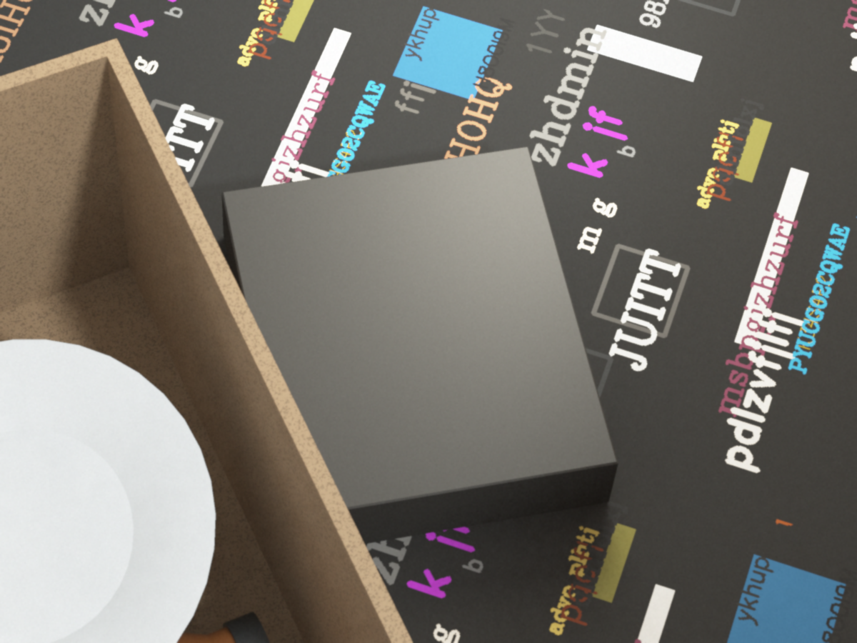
Estimate depth: the box located at (x=427, y=340). Answer in centimeters. Answer in a sentence. Answer: The box located at (x=427, y=340) is at a depth of 112.3 centimeters.
Now find how far the box located at (x=427, y=340) is from the surface at (x=166, y=154). Answer in centimeters. Answer in a sentence. Answer: In the real scene, the surface at (x=166, y=154) and the box located at (x=427, y=340) are separated by 17.3 centimeters, point to point.
Is the surface at (x=5, y=597) farther from the camera than the surface at (x=845, y=226)? Answer: no
What's the distance to the surface at (x=307, y=231) from the camera position in centimeters? Answer in a sentence. Answer: Along the camera's viewing axis, the surface at (x=307, y=231) is 115.0 centimeters out.
Say the depth of the surface at (x=166, y=154). Answer in centimeters. Answer in a sentence. Answer: Measured from the camera, the surface at (x=166, y=154) is 101.1 centimeters away.
For this image, determine the depth of the surface at (x=276, y=238). Answer in centimeters. Answer in a sentence. Answer: The camera is separated from the surface at (x=276, y=238) by 114.7 centimeters.
Range to the surface at (x=470, y=63) in centimeters? Answer in a sentence. Answer: The range from the camera to the surface at (x=470, y=63) is 125.4 centimeters.
